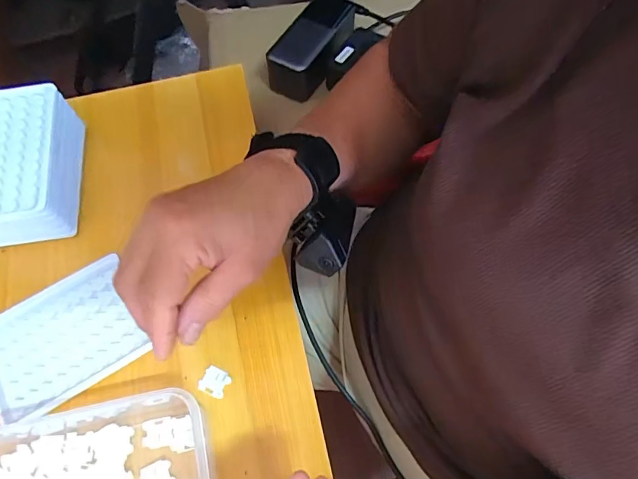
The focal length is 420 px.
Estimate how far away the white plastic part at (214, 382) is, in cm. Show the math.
Edge pixels: (223, 369), (207, 395)
Actual span ~ 2.4 cm
Span in the image = sqrt((223 - 207)**2 + (395 - 369)**2) = 31 px
Depth = focal length * actual span / span in the image = 420 * 2.4 / 31 = 32.5 cm
